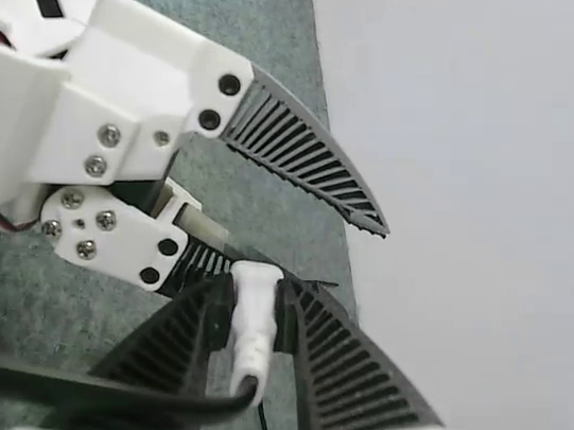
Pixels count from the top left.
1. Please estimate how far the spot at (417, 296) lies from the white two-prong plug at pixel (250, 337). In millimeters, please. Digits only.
452
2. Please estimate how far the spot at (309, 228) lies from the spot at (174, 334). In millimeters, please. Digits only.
427
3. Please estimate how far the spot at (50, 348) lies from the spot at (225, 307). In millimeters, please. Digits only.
241
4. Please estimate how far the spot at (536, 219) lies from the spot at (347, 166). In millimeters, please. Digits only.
393
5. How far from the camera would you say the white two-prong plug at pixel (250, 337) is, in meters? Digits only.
0.114
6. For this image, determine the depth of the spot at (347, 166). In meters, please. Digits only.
0.138
